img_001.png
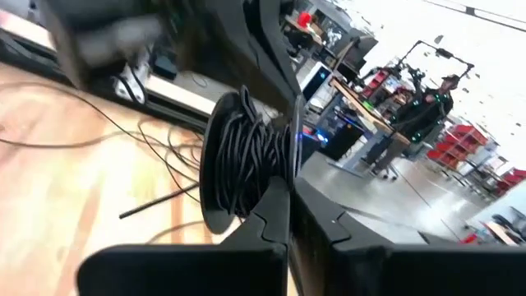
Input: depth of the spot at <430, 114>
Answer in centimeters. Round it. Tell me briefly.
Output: 326 centimetres from the camera.
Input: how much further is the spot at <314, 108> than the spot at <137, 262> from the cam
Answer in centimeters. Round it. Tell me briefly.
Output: Depth difference is 394 centimetres.
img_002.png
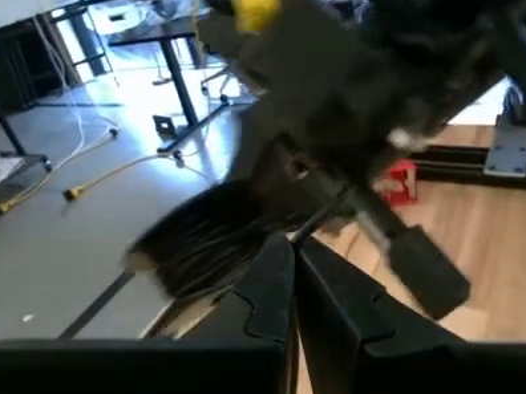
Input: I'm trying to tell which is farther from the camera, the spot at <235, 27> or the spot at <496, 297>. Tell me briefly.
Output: The spot at <496, 297> lies farther out.
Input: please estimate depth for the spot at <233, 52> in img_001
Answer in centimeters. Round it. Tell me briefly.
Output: Roughly 15 centimetres from the viewpoint.
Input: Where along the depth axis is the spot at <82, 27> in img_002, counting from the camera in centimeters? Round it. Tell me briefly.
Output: About 422 centimetres.
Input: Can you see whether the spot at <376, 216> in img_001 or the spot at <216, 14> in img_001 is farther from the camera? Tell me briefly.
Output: Looks like the spot at <376, 216> in img_001.
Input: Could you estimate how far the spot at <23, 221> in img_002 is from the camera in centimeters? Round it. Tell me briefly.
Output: That's 255 centimetres.
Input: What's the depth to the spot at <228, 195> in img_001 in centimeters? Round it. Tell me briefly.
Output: It's 12 centimetres away.
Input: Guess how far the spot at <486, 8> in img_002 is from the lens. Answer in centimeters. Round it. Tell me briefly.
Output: Its depth is about 16 centimetres.
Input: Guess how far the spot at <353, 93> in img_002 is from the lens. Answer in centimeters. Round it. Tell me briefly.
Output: About 14 centimetres.
